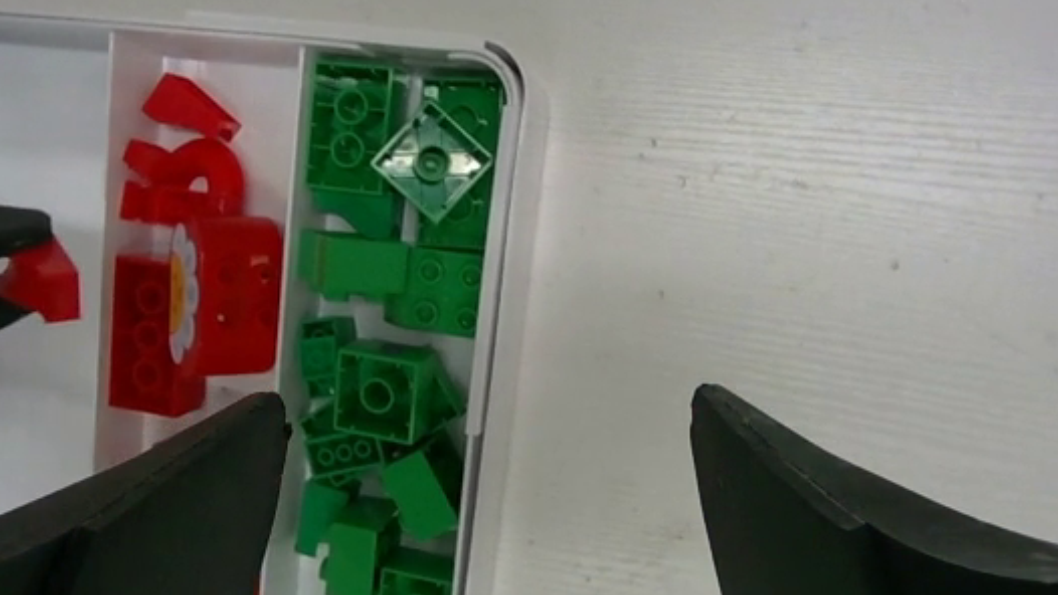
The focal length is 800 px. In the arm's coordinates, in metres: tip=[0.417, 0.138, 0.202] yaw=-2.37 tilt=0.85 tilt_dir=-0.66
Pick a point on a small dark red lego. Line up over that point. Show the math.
Small dark red lego: at (178, 101)
Where the gripper would land: (577, 336)
Error right in the picture ~ -0.156 m
Error up in the picture ~ 0.097 m
Picture right, in the arm's axes = (cos(yaw), sin(yaw)) = (cos(-2.37), sin(-2.37)) = (-0.717, -0.697)
Picture up, in the arm's axes = (-sin(yaw), cos(yaw)) = (0.697, -0.717)
Move = error right * picture right + error up * picture up = -0.156 * (-0.717, -0.697) + 0.097 * (0.697, -0.717) = (0.179, 0.039) m
Goal = tip + move = (0.417, 0.138) + (0.179, 0.039) = (0.596, 0.177) m
Distance to move = sqrt(0.179**2 + 0.039**2) = 0.183 m
Lined up to begin with (within 0.02 m)? 0.183 >= 0.02, so no
